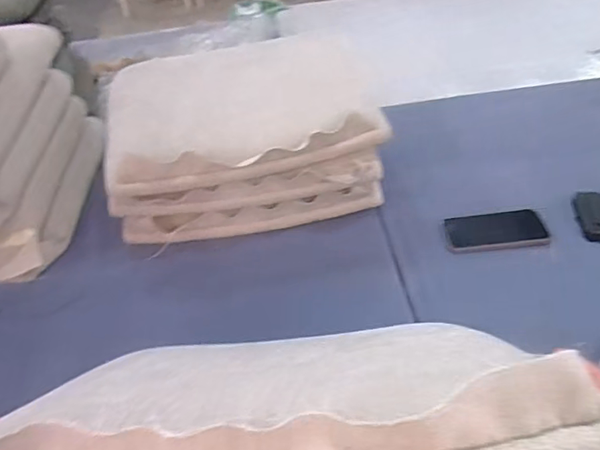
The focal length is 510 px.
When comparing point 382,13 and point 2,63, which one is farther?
point 382,13

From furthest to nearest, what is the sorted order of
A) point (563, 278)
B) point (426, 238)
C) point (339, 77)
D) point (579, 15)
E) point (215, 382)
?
point (579, 15)
point (339, 77)
point (426, 238)
point (563, 278)
point (215, 382)

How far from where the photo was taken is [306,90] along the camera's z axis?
93.6 centimetres

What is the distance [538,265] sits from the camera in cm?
80.5

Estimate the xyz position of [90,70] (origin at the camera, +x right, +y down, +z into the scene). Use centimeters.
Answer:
(-75.0, -55.3, 184.2)

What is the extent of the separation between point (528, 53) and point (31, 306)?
72.25 inches

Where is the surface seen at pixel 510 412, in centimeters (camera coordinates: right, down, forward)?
(12.0, 10.7, 29.4)

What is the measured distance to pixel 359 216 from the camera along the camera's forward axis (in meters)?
0.93

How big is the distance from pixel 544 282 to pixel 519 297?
0.05m

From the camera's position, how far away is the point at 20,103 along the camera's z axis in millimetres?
949

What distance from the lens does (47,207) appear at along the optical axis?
3.035ft

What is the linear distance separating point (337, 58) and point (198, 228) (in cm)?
42.9

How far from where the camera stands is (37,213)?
900mm

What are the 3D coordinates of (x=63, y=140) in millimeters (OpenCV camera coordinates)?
(-476, -171, 1037)

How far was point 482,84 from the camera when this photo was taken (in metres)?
1.73

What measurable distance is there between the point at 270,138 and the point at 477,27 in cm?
171.6

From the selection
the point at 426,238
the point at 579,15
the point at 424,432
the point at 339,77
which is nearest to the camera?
the point at 424,432

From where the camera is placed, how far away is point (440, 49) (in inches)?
79.83

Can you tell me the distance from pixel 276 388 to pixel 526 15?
232.8cm

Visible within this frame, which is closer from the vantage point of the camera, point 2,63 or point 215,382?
point 215,382

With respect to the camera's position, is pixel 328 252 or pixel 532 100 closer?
pixel 328 252

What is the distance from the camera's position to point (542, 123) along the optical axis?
3.509 ft

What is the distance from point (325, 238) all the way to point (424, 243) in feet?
0.56
